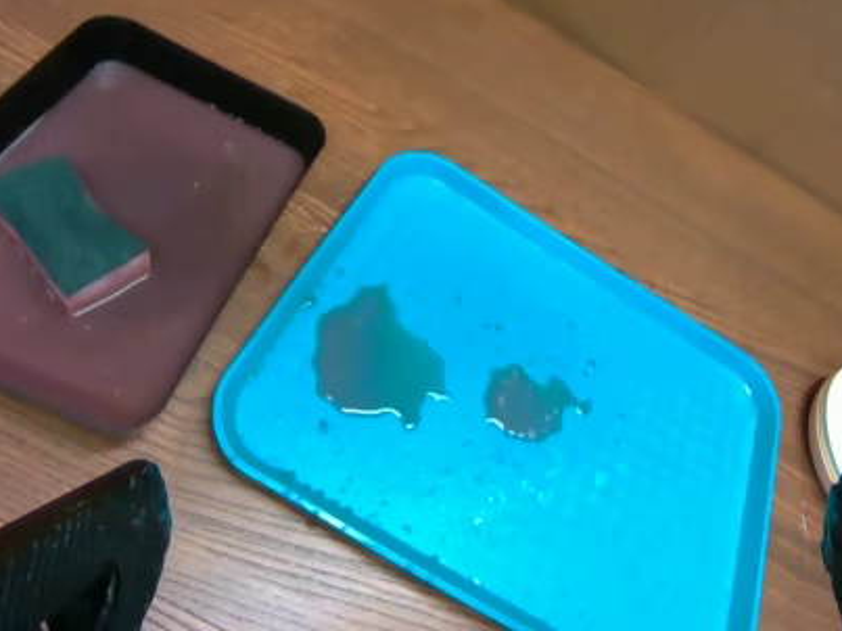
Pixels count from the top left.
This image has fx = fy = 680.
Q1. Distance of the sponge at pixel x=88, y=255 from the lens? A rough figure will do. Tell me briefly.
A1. The sponge at pixel x=88, y=255 has a depth from the camera of 41 cm.

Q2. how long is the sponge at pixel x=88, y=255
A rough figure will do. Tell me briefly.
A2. The length of the sponge at pixel x=88, y=255 is about 10 cm.

